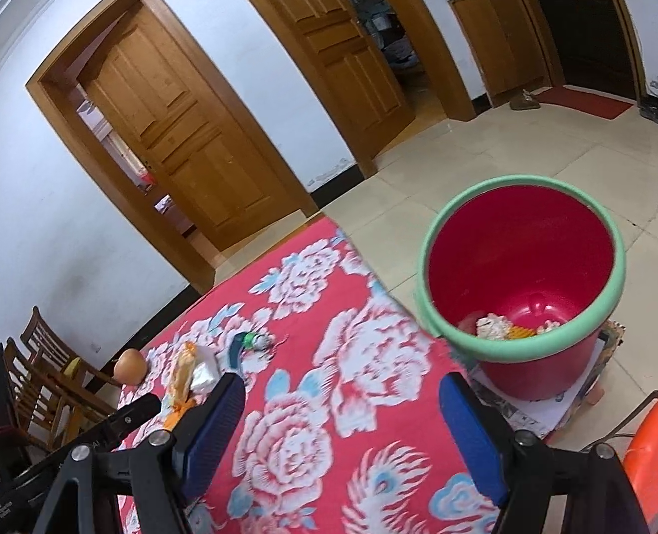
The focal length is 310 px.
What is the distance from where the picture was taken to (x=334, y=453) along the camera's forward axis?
0.207m

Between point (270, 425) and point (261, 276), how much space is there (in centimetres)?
26.1

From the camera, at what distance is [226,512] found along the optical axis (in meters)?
0.203

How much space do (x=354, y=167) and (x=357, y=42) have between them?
109.2 cm

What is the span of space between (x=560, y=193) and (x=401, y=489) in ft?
1.181

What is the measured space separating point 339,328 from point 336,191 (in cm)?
168.0

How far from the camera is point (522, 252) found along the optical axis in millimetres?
400

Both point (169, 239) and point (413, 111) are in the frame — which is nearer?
point (169, 239)

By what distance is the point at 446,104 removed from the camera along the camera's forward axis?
6.408 feet

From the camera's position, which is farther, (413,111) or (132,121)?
(413,111)

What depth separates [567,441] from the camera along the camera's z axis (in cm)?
42.8

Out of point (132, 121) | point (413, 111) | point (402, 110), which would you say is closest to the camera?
point (132, 121)

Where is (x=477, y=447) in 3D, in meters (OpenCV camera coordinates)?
(0.044, 0.053, 0.072)

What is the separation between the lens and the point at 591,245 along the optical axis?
0.880ft

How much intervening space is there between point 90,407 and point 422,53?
316.1cm

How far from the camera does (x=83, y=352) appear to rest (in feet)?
6.136

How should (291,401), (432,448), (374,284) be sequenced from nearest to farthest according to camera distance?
(432,448)
(291,401)
(374,284)

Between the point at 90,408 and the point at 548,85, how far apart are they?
402.9 cm

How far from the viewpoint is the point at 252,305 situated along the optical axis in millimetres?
429

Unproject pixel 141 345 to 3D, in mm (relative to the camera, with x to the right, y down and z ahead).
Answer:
(-1487, 583, 2026)

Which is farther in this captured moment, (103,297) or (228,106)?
(103,297)

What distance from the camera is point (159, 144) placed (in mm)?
1782

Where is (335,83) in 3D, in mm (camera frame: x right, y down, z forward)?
(34, -1256, 1816)
